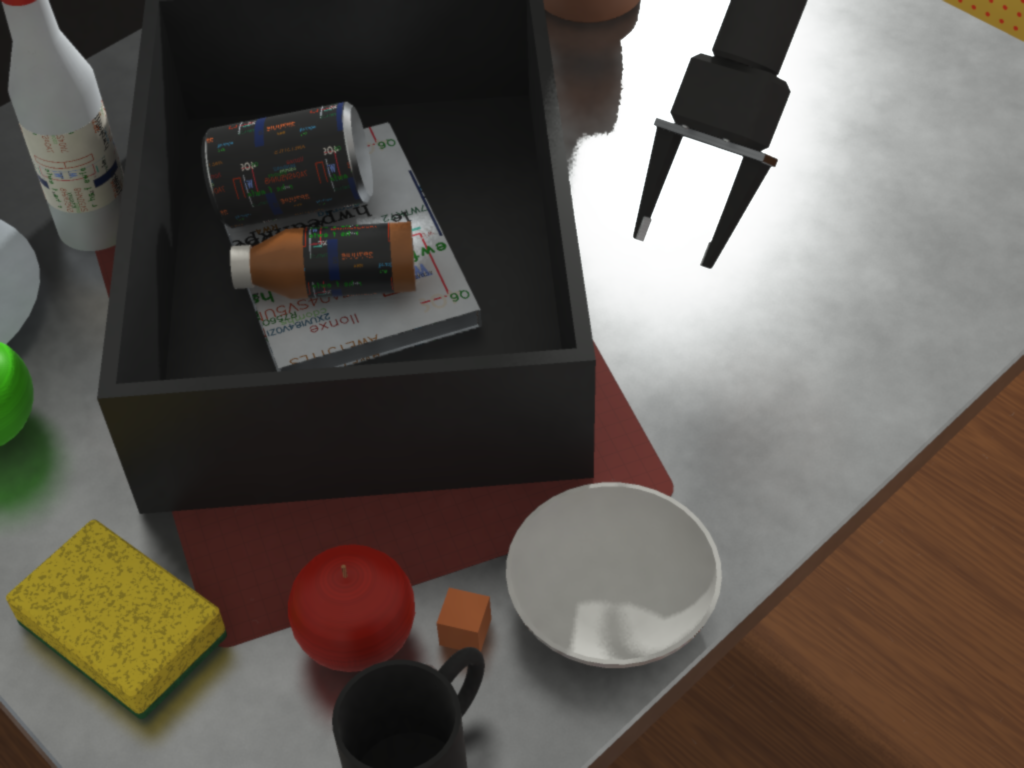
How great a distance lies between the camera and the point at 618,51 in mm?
1321

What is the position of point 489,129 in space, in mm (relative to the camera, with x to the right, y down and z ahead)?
(-18, -204, 1258)

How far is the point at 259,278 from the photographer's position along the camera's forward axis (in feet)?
3.582

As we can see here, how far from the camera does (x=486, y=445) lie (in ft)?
3.284

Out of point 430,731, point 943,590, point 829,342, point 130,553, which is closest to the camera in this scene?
point 430,731

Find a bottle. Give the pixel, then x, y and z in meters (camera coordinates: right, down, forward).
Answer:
(329, 261), at (-0.126, -0.085, 1.081)

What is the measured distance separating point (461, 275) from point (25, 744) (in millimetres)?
822

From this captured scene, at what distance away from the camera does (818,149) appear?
1236 mm

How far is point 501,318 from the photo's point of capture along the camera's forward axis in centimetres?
112.6

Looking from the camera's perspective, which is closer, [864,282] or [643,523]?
[643,523]

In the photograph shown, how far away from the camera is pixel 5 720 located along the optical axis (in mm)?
1647

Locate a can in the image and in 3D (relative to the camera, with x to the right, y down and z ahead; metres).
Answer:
[287, 165], at (-0.159, -0.155, 1.108)

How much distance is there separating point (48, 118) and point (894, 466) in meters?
0.625

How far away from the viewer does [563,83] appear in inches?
51.06

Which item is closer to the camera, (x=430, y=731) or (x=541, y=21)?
(x=430, y=731)

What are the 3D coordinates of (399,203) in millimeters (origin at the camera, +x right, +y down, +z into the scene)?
(-85, -136, 1179)

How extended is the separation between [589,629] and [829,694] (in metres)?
0.756

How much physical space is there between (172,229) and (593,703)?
0.491 m

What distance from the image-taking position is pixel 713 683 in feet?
5.412
